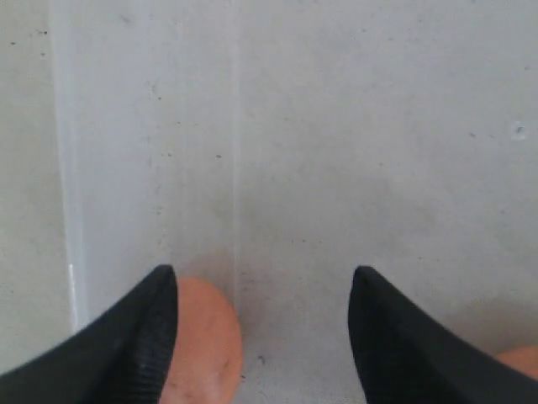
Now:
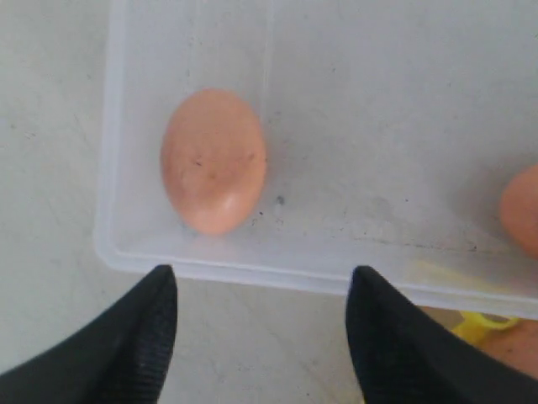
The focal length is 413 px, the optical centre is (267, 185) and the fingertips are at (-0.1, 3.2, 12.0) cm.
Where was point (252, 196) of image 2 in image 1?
[230, 395]
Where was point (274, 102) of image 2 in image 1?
[247, 271]
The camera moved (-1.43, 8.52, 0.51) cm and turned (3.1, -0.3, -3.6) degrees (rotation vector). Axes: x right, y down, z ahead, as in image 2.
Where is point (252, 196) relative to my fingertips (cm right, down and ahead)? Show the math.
Match in image 1: (230, 395)
Lens distortion: small
Corrected for the turn = (230, 395) rotated by (-3.1, 0.3, 3.6) degrees = (217, 421)
Disparity in y = 421 − 196 = 225 px
Pixels from centre = 421 − 185 = 236 px
Depth = (focal length × move down − pixels from centre × move ahead) / disparity = (413 × 8.52 − 236 × 0.51) / 225 = (3518.76 − 120.36) / 225 = 3398.4 / 225 = 15.1 cm
Right of the camera = (x − centre x) × depth / focal length = (252 − 267) × 15.1 / 413 = -0.5 cm
Down from the camera = (y − centre y) × depth / focal length = (196 − 185) × 15.1 / 413 = 0.4 cm
From the fingertips = (right, down, depth) − fingertips = (-0.5, 0.4, 15.1) − (-0.1, 3.2, 12.0) = (-0.4, -2.8, 3.1) cm
Would closing now pinch that exact spot? no
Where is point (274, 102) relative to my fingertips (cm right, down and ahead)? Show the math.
Match in image 1: (247, 271)
Lens distortion: small
Corrected for the turn = (247, 271) rotated by (-3.1, 0.3, 3.6) degrees = (243, 293)
Disparity in y = 293 − 102 = 191 px
Pixels from centre = 293 − 185 = 108 px
Depth = (focal length × move down − pixels from centre × move ahead) / disparity = (413 × 8.52 − 108 × 0.51) / 191 = (3518.76 − 55.08) / 191 = 3463.68 / 191 = 18.1 cm
Right of the camera = (x − centre x) × depth / focal length = (274 − 267) × 18.1 / 413 = 0.3 cm
Down from the camera = (y − centre y) × depth / focal length = (102 − 185) × 18.1 / 413 = -3.6 cm
From the fingertips = (right, down, depth) − fingertips = (0.3, -3.6, 18.1) − (-0.1, 3.2, 12.0) = (0.4, -6.8, 6.1) cm
Would closing now pinch that exact spot? no
